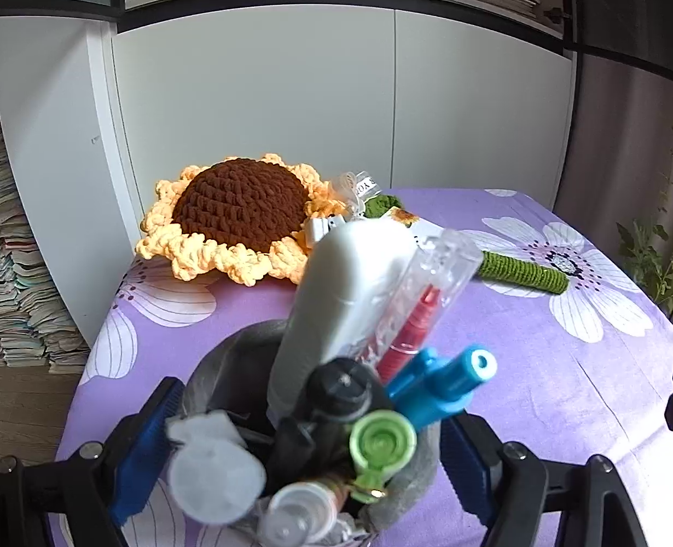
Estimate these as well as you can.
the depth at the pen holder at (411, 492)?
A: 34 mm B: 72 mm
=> B
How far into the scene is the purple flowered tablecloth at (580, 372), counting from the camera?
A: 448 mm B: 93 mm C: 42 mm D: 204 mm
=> D
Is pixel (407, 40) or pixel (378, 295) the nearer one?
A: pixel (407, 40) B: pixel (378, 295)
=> B
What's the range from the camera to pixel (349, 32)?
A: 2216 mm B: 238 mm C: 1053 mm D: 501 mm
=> D
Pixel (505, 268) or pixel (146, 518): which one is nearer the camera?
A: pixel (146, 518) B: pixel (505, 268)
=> A
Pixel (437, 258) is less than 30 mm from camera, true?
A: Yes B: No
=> B
